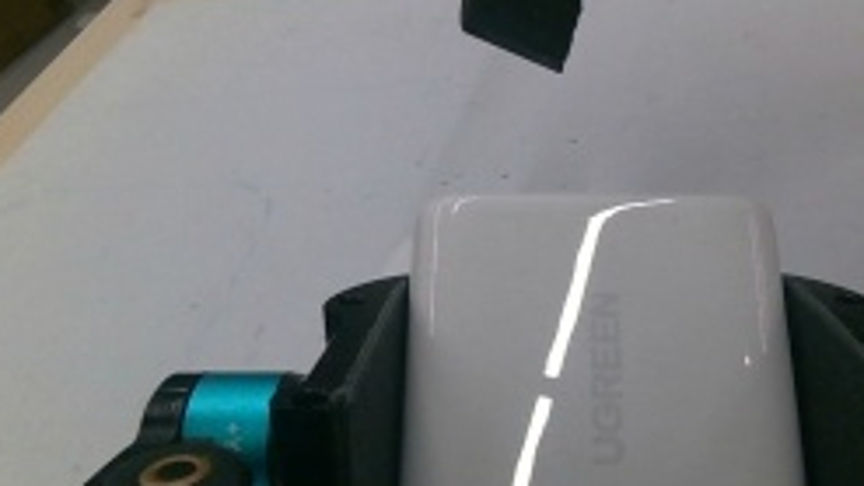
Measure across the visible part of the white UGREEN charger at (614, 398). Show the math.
Physical span ≈ 4.0 cm
Edge pixels: (407, 398), (792, 398)
Span in pixels = 792 - 407 = 385 px
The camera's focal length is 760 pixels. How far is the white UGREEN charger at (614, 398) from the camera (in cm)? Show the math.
Distance = focal length · physical span / span in pixels = 760 · 4.0 / 385 = 7.9 cm
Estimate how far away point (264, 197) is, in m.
0.350
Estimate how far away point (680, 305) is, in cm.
8.2
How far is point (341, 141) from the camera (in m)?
0.364
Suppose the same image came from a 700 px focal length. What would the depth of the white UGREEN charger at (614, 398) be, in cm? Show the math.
Distance = focal length · physical span / span in pixels = 700 · 4.0 / 385 = 7.3 cm
